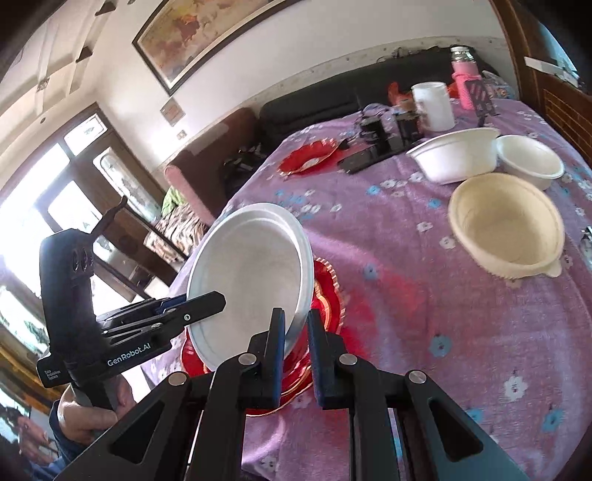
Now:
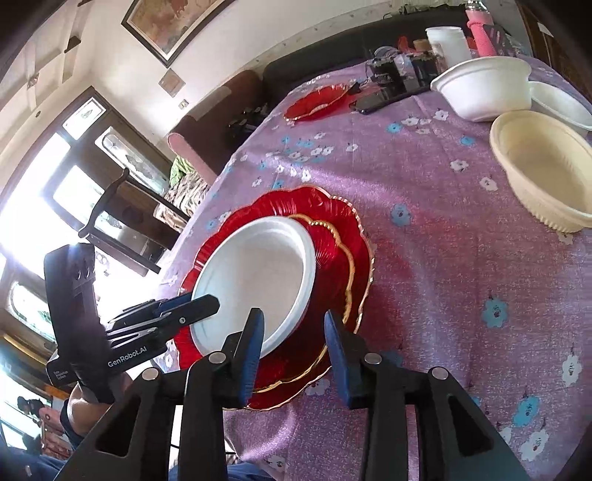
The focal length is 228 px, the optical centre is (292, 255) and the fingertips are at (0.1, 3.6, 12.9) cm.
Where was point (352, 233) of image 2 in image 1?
[329, 288]
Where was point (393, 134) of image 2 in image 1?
[372, 196]
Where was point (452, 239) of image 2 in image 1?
[409, 292]
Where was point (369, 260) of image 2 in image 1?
[340, 310]
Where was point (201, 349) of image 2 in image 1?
[203, 358]
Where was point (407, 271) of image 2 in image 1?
[371, 315]
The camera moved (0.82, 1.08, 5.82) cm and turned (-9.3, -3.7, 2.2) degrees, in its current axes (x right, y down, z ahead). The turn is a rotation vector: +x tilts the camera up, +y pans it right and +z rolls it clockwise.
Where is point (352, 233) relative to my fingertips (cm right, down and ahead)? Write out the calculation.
Same point in image 1: (329, 288)
Lens distortion: too large to triangulate
Depth ≈ 15.5 cm
Right of the camera ≈ 4.2 cm
Down from the camera ≈ -1.6 cm
Offset = (right, down, depth) - fingertips = (4.2, -1.6, 15.5) - (0.1, 3.6, 12.9) = (4.1, -5.2, 2.6) cm
Between the fingers? no
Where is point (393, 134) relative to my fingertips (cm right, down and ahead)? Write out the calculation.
Same point in image 1: (372, 196)
Lens distortion: too large to triangulate
Depth ≈ 25.1 cm
Right of the camera ≈ 13.5 cm
Down from the camera ≈ -16.2 cm
Offset = (right, down, depth) - fingertips = (13.5, -16.2, 25.1) - (0.1, 3.6, 12.9) = (13.4, -19.8, 12.2) cm
Between the fingers? no
